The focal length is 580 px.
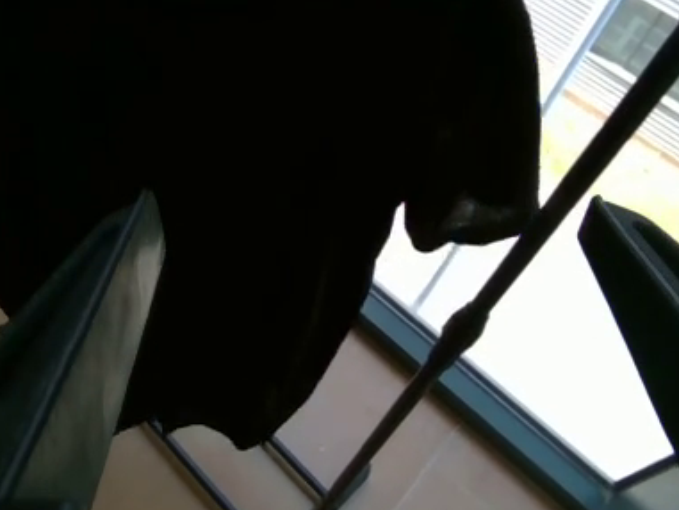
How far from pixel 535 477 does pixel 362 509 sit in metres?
0.451

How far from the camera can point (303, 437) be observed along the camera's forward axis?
4.334 feet

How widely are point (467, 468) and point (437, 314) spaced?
39.5 cm

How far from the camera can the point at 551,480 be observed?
137.8 centimetres

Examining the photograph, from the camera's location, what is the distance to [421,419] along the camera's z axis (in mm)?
1421

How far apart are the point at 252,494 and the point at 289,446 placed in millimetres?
134

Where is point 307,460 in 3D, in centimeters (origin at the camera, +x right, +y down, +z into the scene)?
(-6.8, 45.7, 128.8)

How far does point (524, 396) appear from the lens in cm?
148.7

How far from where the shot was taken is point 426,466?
1.354 metres

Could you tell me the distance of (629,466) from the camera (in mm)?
1367

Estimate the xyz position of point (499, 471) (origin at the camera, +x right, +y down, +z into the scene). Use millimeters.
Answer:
(391, 522, 1399)

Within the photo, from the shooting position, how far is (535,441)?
1.426 metres

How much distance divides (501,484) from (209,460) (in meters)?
0.690

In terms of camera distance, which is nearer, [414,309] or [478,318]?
[478,318]

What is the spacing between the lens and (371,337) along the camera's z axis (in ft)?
5.043

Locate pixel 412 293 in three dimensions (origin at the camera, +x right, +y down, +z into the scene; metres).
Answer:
(0.207, 0.104, 1.605)

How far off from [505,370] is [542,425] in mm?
161

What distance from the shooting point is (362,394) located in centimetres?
143.4

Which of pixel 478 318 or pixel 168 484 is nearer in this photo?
pixel 478 318

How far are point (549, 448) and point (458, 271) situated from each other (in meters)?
0.484
